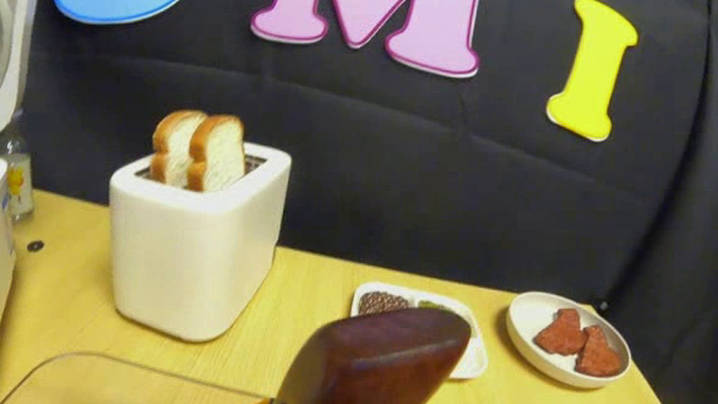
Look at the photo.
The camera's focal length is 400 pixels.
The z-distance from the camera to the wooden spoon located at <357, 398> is 0.060 m.
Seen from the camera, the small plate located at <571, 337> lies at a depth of 0.437 m.
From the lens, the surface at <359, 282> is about 0.500 m away.
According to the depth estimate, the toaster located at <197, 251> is 0.283 m from the camera.
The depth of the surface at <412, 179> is 0.640 m.
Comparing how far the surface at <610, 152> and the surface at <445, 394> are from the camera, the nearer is the surface at <445, 394>.
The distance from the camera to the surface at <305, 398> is 0.065 m.
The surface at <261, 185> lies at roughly 0.348 m from the camera.
